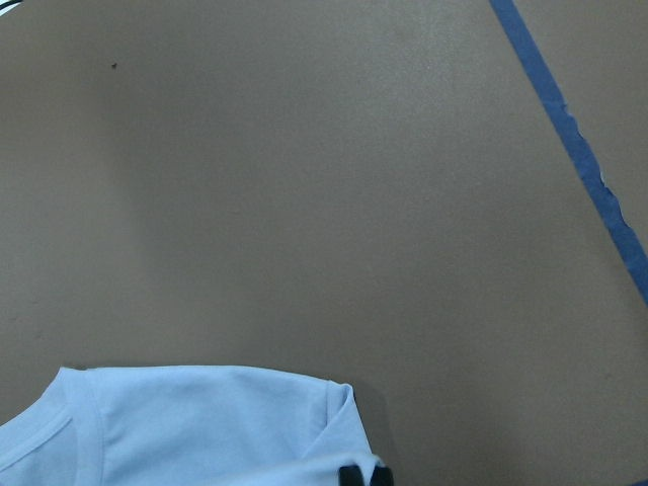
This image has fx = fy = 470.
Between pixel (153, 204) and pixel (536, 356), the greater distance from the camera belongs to pixel (153, 204).
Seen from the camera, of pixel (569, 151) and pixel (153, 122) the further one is pixel (153, 122).
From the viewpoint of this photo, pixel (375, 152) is 25.4cm away.
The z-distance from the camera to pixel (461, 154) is 24.4cm.
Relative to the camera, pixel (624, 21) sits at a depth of 23.0cm.
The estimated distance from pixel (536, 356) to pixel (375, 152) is 13.2cm.
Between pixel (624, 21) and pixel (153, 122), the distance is 26.2cm.
